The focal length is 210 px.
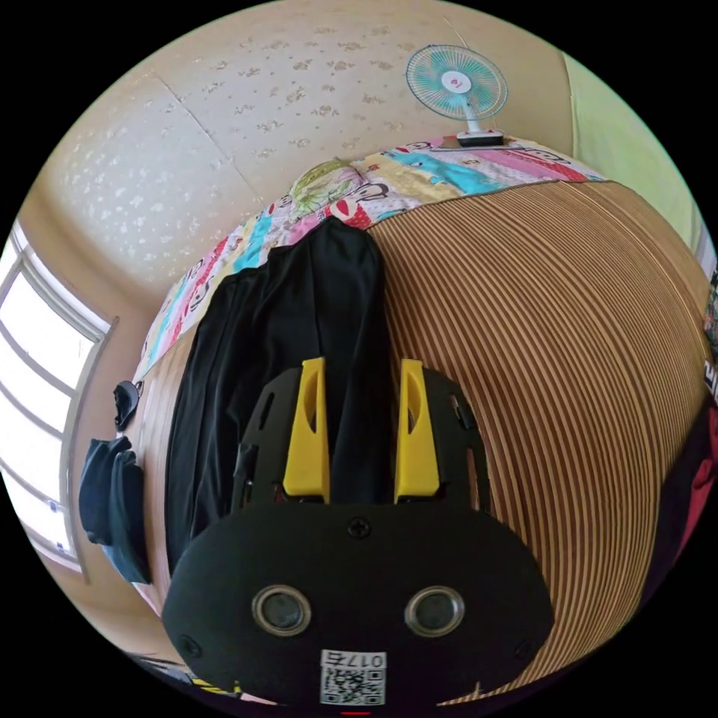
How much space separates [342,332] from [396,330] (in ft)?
0.198

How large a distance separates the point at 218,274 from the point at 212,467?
683 millimetres

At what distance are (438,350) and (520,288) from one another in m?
0.122

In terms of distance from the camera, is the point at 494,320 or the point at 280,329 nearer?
the point at 494,320

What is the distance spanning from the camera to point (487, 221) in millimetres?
236

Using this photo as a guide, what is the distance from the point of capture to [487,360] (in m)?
0.164

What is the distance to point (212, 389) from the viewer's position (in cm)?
28.3

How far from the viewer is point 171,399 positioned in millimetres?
361

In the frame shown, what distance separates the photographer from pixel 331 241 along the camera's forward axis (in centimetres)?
32.5

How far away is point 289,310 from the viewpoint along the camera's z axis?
0.933 ft

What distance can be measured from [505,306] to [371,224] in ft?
0.986

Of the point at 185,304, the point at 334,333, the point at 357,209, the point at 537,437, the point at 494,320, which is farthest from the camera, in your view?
the point at 185,304

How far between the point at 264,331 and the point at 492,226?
14.62 inches

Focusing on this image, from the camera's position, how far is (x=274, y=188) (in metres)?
0.736

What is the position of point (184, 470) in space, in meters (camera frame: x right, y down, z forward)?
(-0.274, 0.161, 0.238)

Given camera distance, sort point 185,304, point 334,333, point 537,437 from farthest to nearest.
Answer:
point 185,304
point 334,333
point 537,437

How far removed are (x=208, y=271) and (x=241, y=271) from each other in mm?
500

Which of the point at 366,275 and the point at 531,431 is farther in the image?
the point at 366,275

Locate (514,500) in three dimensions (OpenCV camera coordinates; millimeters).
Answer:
(114, 97, 109)

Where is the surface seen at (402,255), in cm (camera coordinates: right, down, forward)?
(6.2, -15.7, 26.7)

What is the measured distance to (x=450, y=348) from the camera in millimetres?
183

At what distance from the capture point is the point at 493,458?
12.9 centimetres
